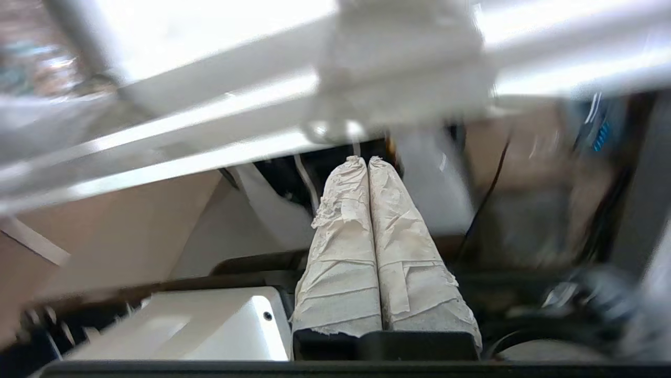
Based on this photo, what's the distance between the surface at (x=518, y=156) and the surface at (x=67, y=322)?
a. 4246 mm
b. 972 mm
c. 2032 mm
b

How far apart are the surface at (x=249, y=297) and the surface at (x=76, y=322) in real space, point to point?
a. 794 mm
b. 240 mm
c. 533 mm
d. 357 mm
d

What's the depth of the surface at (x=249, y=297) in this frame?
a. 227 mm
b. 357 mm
b

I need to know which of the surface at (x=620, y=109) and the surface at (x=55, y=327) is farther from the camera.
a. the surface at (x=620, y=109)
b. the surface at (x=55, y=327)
a

